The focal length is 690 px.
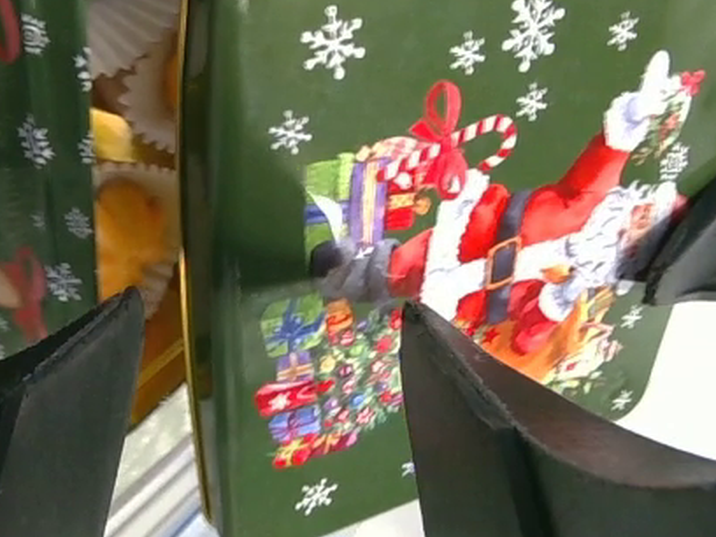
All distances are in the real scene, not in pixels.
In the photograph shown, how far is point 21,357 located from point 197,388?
0.069 meters

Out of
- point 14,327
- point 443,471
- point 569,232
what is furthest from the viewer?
point 569,232

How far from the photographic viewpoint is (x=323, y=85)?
0.447 feet

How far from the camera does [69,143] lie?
0.445 ft

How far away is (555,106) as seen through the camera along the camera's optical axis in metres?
0.172

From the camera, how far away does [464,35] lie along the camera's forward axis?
0.149 m

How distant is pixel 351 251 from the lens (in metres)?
0.160

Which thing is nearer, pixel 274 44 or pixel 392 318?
pixel 274 44

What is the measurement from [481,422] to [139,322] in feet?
0.280

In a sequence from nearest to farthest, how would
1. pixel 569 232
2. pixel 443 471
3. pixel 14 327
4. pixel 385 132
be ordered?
pixel 443 471 < pixel 385 132 < pixel 14 327 < pixel 569 232

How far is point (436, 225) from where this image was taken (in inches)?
6.70

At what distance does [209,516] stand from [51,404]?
107mm

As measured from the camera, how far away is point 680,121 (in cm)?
20.3

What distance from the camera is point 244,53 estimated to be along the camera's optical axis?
12.5 cm

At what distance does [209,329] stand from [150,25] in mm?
77

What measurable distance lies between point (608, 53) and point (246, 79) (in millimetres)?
97

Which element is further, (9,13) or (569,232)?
(569,232)

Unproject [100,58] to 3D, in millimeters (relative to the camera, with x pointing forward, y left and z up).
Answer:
(158, 62, 51)

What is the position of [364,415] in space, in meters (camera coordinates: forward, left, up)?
(0.188, -0.001, -0.039)

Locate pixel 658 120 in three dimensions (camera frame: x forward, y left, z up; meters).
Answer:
(0.197, -0.084, 0.042)

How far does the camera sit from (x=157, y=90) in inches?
6.58

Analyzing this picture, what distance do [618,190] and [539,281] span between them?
0.113 ft
